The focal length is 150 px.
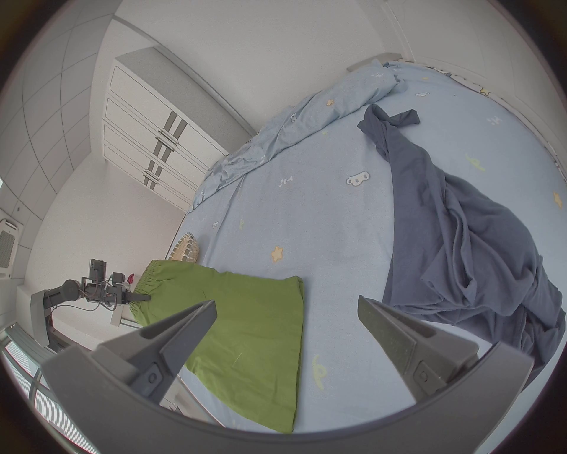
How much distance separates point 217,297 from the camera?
1.163 ft

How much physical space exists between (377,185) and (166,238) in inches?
113.43

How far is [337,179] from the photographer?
336mm

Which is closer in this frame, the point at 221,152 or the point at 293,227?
the point at 293,227

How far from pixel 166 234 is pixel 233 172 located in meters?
2.195

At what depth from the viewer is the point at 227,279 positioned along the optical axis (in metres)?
0.374

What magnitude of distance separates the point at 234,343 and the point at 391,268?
337 mm

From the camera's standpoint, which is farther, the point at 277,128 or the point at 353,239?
the point at 277,128

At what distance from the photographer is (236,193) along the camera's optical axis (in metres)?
0.686

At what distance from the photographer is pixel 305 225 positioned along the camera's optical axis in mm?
328

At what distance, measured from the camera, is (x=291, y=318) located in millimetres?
239

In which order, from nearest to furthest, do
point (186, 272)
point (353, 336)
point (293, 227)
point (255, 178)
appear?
point (353, 336)
point (293, 227)
point (186, 272)
point (255, 178)

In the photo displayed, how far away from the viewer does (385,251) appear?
0.661 feet

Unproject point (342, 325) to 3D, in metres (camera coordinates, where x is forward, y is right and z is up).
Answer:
(0.188, 0.086, -0.140)

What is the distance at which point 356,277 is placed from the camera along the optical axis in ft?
0.696

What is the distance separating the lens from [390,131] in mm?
241

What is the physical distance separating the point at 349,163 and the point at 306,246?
226mm

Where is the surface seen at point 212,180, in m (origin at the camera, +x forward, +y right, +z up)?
(0.944, -0.471, 0.314)

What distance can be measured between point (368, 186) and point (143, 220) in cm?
285.5

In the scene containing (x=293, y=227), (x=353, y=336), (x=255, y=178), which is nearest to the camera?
(x=353, y=336)

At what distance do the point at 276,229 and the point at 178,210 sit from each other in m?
2.673

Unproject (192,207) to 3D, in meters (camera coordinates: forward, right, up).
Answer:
(1.179, -0.766, 0.166)

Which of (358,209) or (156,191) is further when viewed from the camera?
(156,191)
